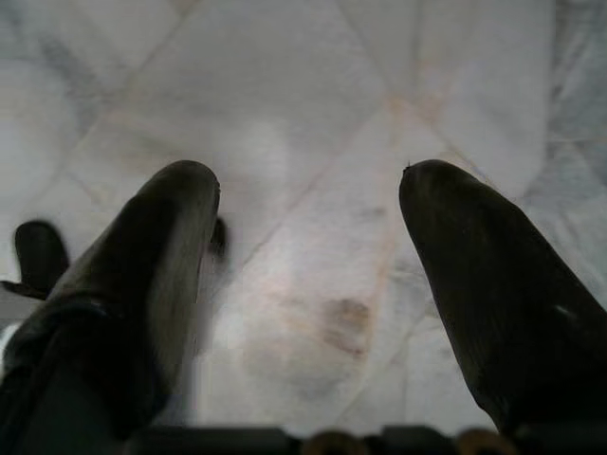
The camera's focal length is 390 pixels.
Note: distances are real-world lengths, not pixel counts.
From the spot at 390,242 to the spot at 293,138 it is 9.4 inches.
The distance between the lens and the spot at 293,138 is 25.0 inches.
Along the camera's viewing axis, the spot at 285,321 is 25.2 inches out.
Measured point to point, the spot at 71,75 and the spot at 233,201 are 12.7 inches apart.
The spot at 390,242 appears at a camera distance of 25.9 inches.
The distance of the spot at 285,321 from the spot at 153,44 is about 19.6 inches.
